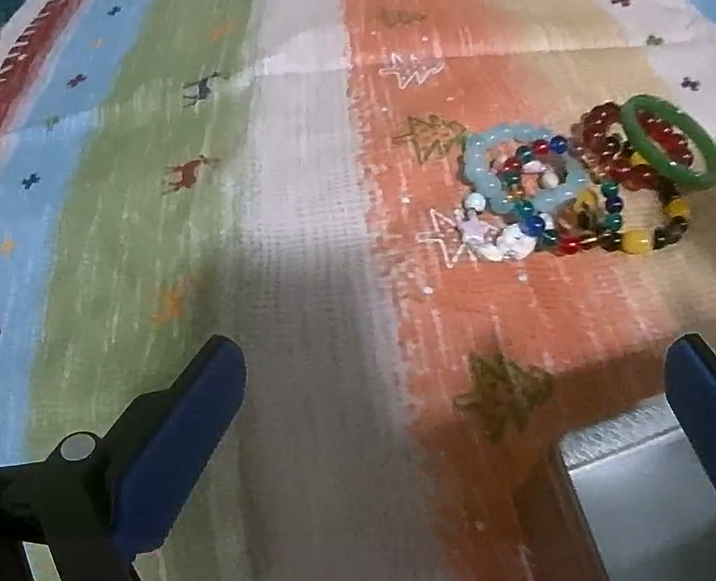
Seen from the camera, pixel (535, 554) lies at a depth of seventeen centimetres.
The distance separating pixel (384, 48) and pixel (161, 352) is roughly twenty-four centimetres.
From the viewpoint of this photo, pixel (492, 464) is nineteen centimetres away.
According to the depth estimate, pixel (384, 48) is thirty-three centimetres from the camera.
